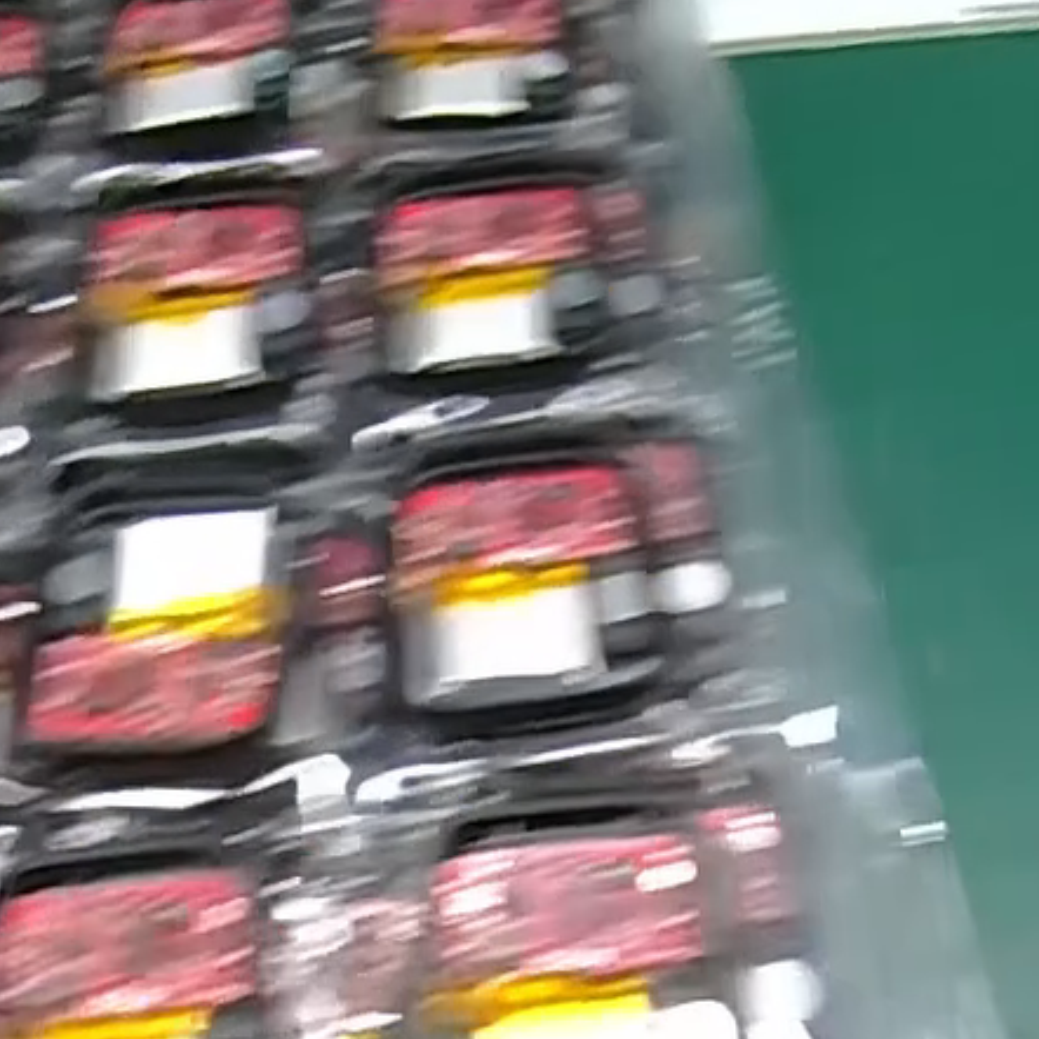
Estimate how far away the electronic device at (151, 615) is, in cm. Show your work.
Endpoints: (31, 653), (283, 653)
Actual size: about 3.5 cm
Size in the image = 283 - 31 = 252 px
Focal length: about 1460 px
Distance = focal length * actual size / size in the image = 1460 * 3.5 / 252 = 20.3 cm
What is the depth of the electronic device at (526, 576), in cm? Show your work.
Endpoints: (392, 595), (654, 595)
Actual size: about 3.6 cm
Size in the image = 654 - 392 = 262 px
Distance = focal length * actual size / size in the image = 1460 * 3.6 / 262 = 20.1 cm
